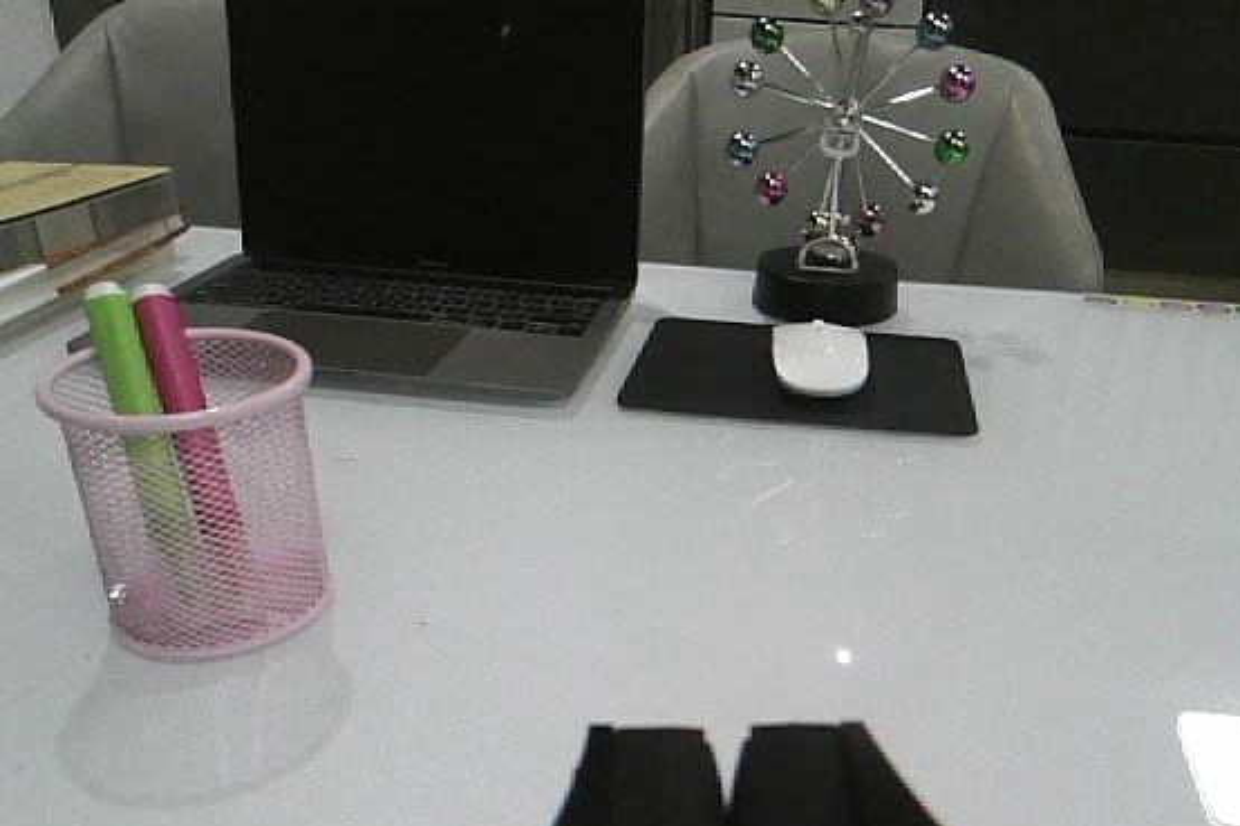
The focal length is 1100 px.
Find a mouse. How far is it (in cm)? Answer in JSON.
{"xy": [818, 357], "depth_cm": 65.9}
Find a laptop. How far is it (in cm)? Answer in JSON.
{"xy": [439, 151], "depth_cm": 79.1}
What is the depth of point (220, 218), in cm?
119.6
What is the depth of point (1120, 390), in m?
0.69
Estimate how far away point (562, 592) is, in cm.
46.2
